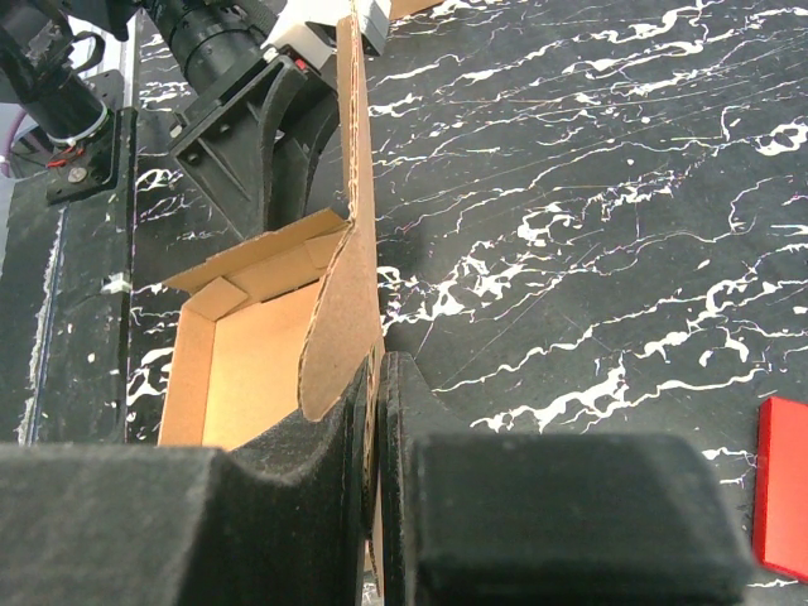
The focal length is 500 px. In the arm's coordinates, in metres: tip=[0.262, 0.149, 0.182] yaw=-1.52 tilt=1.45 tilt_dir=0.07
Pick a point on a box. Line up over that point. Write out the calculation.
Box: pixel (279, 327)
Where the gripper would land: (434, 489)
Error right in the picture ≈ -0.099 m
Error up in the picture ≈ 0.106 m
Picture right, in the arm's axes = (cos(yaw), sin(yaw)) = (cos(-1.52), sin(-1.52)) = (0.051, -0.999)
Picture up, in the arm's axes = (-sin(yaw), cos(yaw)) = (0.999, 0.051)
Move = error right · picture right + error up · picture up = -0.099 · (0.051, -0.999) + 0.106 · (0.999, 0.051) = (0.101, 0.104) m
Target = tip + move = (0.262, 0.149) + (0.101, 0.104) = (0.363, 0.253) m
Length of the move = √(0.101² + 0.104²) = 0.145 m
Lined up before the move (within 0.02 m)? 0.145 ≥ 0.02, so no
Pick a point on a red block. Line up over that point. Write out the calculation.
Red block: pixel (780, 489)
Where the gripper would land: (434, 489)
Error right in the picture ≈ 0.175 m
Error up in the picture ≈ -0.013 m
Picture right, in the arm's axes = (cos(yaw), sin(yaw)) = (cos(-1.52), sin(-1.52)) = (0.051, -0.999)
Picture up, in the arm's axes = (-sin(yaw), cos(yaw)) = (0.999, 0.051)
Move = error right · picture right + error up · picture up = 0.175 · (0.051, -0.999) + (-0.013) · (0.999, 0.051) = (-0.004, -0.175) m
Target = tip + move = (0.262, 0.149) + (-0.004, -0.175) = (0.258, -0.026) m
Length of the move = √((-0.004)² + (-0.175)²) = 0.175 m
Lined up before the move (within 0.02 m)? 0.175 ≥ 0.02, so no
